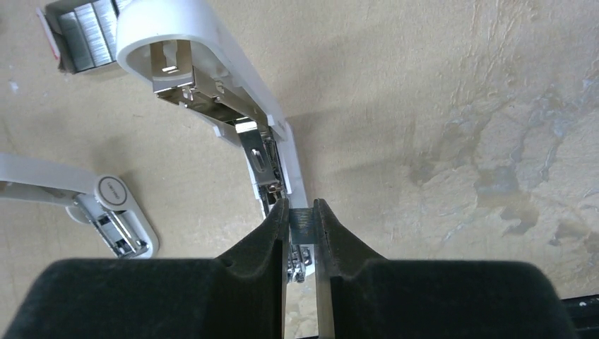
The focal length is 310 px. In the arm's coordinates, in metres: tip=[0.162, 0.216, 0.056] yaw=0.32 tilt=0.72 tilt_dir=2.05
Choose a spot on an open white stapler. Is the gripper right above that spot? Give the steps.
Open white stapler: pixel (234, 106)
Going straight down, the gripper lands at: (313, 183)
Gap right in the picture ≈ -0.020 m
Gap up in the picture ≈ 0.047 m
Picture right, in the arm's axes = (cos(yaw), sin(yaw)) = (cos(0.32), sin(0.32)) = (0.949, 0.315)
Picture up, in the arm's axes = (-sin(yaw), cos(yaw)) = (-0.315, 0.949)
Move = gap right × picture right + gap up × picture up = -0.020 × (0.949, 0.315) + 0.047 × (-0.315, 0.949) = (-0.034, 0.038) m
Goal = tip + move = (0.162, 0.216) + (-0.034, 0.038) = (0.128, 0.254) m
Length of the move = √((-0.034)² + 0.038²) = 0.051 m
Lined up (within 0.02 m)? 0.051 ≥ 0.02, so no
